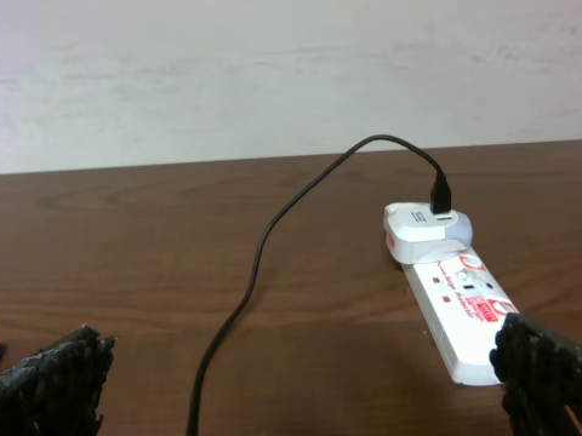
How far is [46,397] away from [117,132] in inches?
23.01

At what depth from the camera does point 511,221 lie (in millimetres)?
437

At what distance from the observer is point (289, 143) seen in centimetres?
61.1

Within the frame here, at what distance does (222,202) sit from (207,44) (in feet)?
0.725

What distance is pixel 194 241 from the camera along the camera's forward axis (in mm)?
436

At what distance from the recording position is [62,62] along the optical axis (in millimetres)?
538

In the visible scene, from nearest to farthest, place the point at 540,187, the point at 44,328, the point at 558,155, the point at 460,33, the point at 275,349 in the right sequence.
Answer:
1. the point at 275,349
2. the point at 44,328
3. the point at 540,187
4. the point at 460,33
5. the point at 558,155

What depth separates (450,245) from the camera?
33.5 cm

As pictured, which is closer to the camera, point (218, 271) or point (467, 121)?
point (218, 271)

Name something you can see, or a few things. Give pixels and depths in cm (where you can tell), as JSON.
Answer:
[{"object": "socket", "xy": [456, 302], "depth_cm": 30.0}, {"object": "white adapter", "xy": [420, 224], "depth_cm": 33.5}, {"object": "cable", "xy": [262, 242]}]

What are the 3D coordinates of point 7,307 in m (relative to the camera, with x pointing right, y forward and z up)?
(-0.262, 0.359, -0.082)

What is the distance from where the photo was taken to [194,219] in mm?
475

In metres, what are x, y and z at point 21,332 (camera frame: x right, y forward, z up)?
(-0.230, 0.331, -0.098)

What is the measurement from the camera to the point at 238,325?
32.7 centimetres

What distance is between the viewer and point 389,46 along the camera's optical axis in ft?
1.777

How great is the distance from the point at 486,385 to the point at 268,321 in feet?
0.546

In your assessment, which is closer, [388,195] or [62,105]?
[388,195]

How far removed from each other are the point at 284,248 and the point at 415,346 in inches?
6.59
